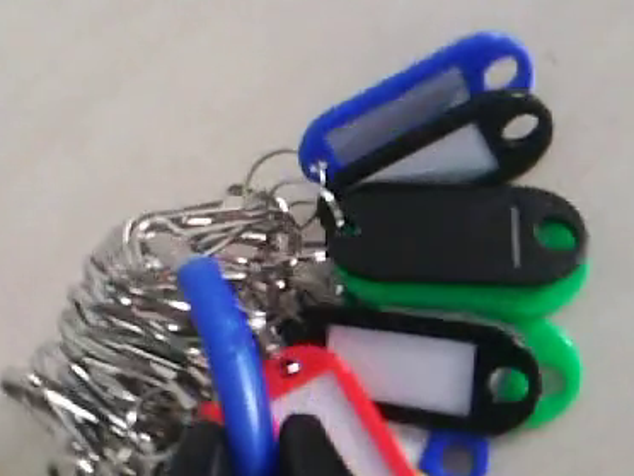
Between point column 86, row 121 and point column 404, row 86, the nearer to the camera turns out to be point column 404, row 86.
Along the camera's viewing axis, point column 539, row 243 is 148 millimeters out.
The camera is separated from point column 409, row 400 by 155 millimeters.
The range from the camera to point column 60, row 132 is 213 millimeters.
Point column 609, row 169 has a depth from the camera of 166 millimeters.
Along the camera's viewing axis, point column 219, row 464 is 99 millimeters out.
